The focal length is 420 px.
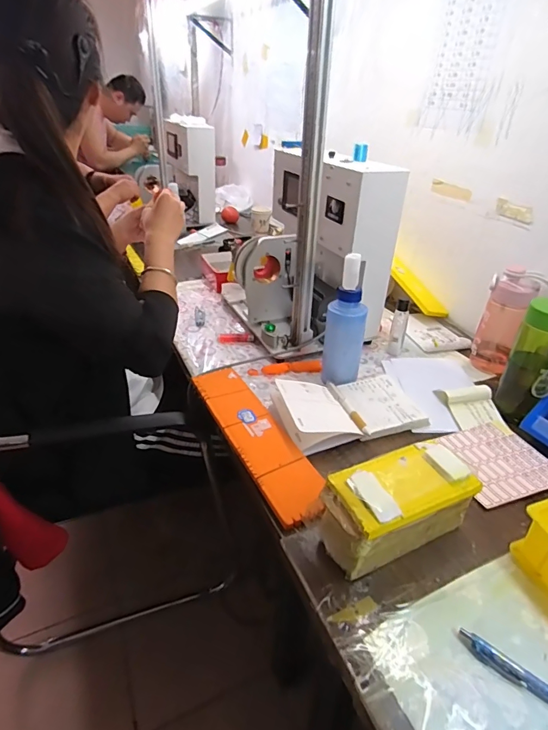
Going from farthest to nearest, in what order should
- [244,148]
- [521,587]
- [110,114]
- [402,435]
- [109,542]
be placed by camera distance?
[110,114], [244,148], [109,542], [402,435], [521,587]

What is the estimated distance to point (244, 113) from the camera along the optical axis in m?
1.675

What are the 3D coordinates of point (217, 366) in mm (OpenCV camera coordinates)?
(-108, 4, 801)

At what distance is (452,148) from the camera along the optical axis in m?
0.859

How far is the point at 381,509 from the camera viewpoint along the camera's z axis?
42.5 centimetres

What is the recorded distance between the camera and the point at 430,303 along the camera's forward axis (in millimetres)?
967

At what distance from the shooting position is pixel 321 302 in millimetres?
798

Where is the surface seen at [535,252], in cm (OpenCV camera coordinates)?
(47.6, -20.4, 76.4)

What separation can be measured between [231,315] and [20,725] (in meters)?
0.954

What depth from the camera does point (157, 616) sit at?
101.4 cm

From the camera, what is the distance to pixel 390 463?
0.477 meters

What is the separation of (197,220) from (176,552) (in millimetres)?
1118

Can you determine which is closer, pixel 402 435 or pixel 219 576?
pixel 402 435

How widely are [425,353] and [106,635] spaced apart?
38.14 inches

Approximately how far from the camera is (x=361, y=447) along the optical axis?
628 millimetres

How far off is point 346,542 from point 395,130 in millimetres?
951

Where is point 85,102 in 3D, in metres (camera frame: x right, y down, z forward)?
(-0.297, -0.413, 0.661)

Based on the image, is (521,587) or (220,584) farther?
(220,584)

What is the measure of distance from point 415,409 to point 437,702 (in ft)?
1.291

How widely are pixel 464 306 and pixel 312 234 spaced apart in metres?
0.434

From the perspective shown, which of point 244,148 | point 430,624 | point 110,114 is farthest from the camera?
point 110,114

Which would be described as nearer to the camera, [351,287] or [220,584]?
[351,287]

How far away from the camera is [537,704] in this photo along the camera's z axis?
360 millimetres
